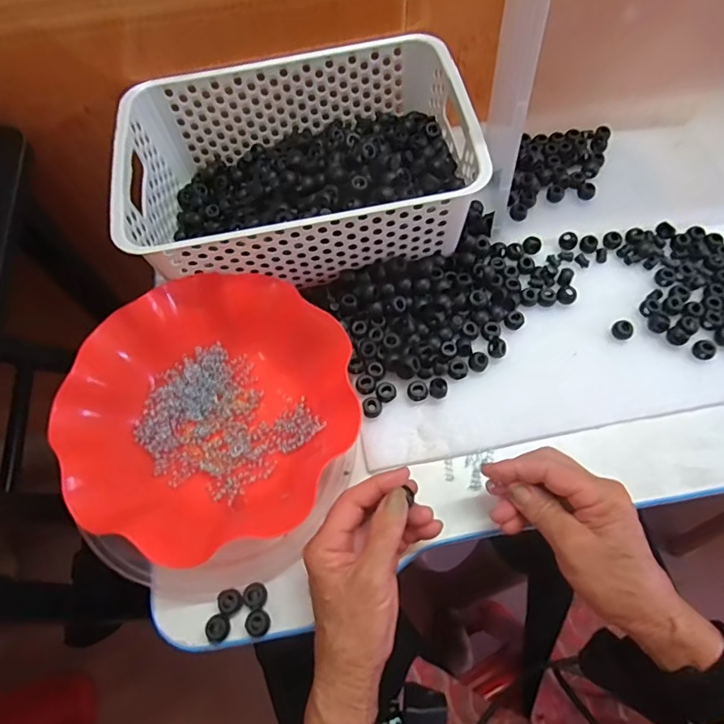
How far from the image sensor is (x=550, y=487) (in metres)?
0.346

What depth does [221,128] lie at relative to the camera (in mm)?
524

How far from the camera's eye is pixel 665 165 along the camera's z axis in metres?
0.552

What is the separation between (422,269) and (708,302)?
26.6 cm

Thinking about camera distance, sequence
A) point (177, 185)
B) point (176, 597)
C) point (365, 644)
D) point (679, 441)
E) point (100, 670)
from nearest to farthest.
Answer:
point (365, 644) → point (176, 597) → point (679, 441) → point (177, 185) → point (100, 670)

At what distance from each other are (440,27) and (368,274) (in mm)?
270

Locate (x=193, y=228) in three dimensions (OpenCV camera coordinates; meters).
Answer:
(-0.170, -0.134, 0.504)

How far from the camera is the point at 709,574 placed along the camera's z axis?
0.953 m

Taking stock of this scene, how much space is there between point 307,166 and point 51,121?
0.275 metres

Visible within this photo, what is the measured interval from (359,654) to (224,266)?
1.038 feet

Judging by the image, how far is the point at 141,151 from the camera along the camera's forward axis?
1.560ft

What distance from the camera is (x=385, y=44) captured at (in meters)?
0.482

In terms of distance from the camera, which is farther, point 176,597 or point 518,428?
point 518,428

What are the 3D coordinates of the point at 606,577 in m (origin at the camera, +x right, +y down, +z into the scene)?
(0.151, 0.133, 0.307)

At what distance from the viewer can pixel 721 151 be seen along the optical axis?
561mm

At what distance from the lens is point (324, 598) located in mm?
324

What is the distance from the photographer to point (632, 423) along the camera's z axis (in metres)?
0.431

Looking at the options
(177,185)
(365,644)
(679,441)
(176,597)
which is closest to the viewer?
(365,644)

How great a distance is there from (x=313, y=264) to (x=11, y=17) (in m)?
0.318

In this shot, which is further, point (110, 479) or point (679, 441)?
point (679, 441)

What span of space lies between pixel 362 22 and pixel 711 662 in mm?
566

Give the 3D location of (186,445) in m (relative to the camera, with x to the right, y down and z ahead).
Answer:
(-0.150, 0.071, 0.428)

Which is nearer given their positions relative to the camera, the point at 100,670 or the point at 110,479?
the point at 110,479
